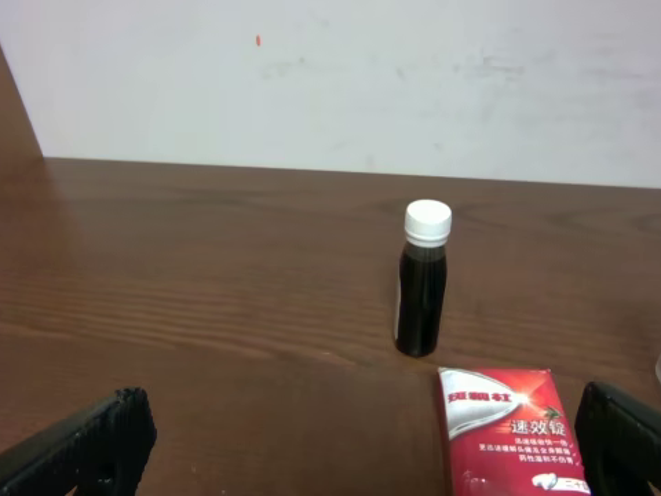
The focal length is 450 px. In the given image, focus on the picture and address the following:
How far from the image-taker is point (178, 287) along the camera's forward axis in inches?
16.19

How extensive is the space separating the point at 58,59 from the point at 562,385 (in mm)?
704

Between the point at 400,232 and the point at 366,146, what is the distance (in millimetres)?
170

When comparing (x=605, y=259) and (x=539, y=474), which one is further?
(x=605, y=259)

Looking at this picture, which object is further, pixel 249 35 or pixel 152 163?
pixel 152 163

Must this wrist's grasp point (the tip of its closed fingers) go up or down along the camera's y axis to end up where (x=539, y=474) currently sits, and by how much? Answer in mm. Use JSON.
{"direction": "down", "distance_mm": 77}

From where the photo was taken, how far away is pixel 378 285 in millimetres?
404

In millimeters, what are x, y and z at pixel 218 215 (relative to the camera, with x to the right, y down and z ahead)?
(-129, -38, 527)

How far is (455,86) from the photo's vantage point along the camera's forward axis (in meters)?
0.542

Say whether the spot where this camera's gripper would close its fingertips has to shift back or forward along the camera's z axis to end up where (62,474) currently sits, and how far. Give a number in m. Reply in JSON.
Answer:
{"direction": "back", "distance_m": 0.025}

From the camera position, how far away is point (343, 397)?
0.301 meters

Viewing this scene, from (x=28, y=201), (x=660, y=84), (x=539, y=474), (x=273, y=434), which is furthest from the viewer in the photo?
(x=28, y=201)

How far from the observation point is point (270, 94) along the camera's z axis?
589 mm

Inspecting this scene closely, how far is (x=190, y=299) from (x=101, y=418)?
1.073ft

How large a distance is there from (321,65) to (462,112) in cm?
18.6

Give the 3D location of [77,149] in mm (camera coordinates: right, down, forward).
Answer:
(-376, -147, 684)

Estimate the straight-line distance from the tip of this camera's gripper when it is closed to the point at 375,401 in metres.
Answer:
0.216

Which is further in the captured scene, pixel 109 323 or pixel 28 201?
pixel 28 201

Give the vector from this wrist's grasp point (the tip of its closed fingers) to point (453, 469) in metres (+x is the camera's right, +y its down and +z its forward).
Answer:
(0.059, 0.079, 0.128)

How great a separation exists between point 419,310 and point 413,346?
0.112ft

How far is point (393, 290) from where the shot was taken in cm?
40.0

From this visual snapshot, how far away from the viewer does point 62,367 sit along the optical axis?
334 millimetres

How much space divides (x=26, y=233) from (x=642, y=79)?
2.361 ft

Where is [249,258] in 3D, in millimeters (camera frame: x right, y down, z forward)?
(-79, 10, 450)

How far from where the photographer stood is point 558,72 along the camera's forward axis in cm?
51.3

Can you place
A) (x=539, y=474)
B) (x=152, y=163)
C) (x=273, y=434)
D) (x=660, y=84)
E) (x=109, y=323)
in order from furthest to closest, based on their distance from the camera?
(x=152, y=163), (x=660, y=84), (x=109, y=323), (x=273, y=434), (x=539, y=474)

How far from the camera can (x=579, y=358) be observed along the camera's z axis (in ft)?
1.056
